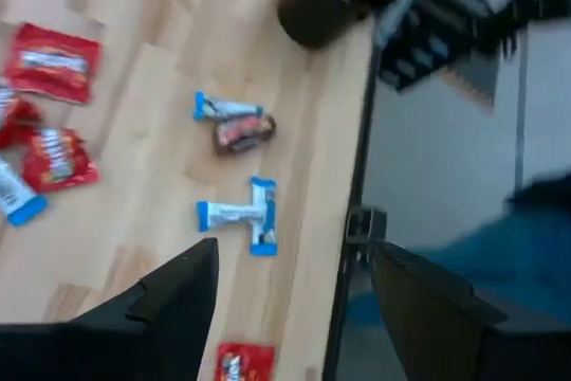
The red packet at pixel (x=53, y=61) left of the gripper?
yep

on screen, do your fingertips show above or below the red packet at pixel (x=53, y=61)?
The fingertips appear below the red packet at pixel (x=53, y=61) in the image.

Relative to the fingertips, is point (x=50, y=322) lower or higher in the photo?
Point (x=50, y=322) is lower in the photo.

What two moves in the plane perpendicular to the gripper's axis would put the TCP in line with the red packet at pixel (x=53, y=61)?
The sideways and vertical offset from the gripper's axis to the red packet at pixel (x=53, y=61) is 23.1 cm to the left and 6.4 cm up.

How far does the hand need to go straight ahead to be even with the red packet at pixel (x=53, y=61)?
The red packet at pixel (x=53, y=61) is 28.1 cm ahead.

